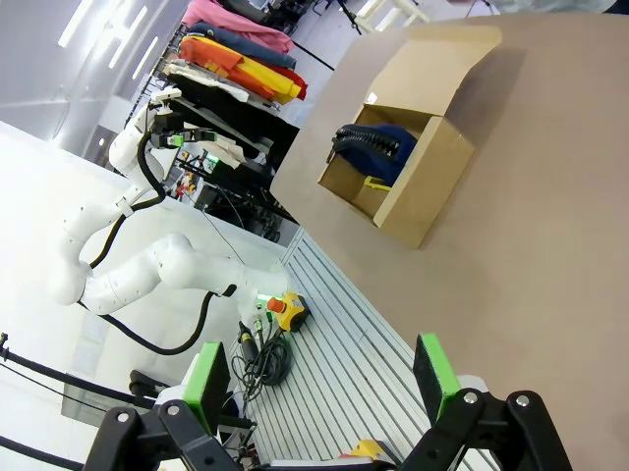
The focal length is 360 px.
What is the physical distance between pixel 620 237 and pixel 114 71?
6207mm

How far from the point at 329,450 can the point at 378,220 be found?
52.3 cm

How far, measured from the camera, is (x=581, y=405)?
247 mm

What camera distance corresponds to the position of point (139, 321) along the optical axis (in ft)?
6.873

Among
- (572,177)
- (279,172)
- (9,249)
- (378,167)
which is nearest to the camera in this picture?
(572,177)

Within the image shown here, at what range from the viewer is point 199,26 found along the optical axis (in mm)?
1706

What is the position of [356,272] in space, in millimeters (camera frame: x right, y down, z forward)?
(73, 52, 623)

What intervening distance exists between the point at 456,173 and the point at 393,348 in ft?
1.164

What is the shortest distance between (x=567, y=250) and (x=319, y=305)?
66.8 cm

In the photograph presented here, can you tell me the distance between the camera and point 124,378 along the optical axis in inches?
87.51

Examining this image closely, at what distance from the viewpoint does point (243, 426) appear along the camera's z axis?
72.6 cm

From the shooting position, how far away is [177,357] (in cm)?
232.6

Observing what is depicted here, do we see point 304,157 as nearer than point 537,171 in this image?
No

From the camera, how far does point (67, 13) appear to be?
198.0 cm

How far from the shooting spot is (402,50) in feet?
2.017

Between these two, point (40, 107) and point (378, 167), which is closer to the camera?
point (378, 167)

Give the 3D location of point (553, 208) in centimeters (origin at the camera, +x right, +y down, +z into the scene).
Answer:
(28.0, -4.0, 35.1)

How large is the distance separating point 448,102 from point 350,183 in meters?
0.289

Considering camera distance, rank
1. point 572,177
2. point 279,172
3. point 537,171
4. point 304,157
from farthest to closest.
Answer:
1. point 279,172
2. point 304,157
3. point 537,171
4. point 572,177

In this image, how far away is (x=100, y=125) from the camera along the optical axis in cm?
551.6

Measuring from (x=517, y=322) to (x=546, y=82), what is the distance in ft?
1.123

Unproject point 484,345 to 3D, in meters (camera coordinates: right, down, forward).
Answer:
(0.197, 0.120, 0.371)

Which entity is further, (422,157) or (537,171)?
(422,157)
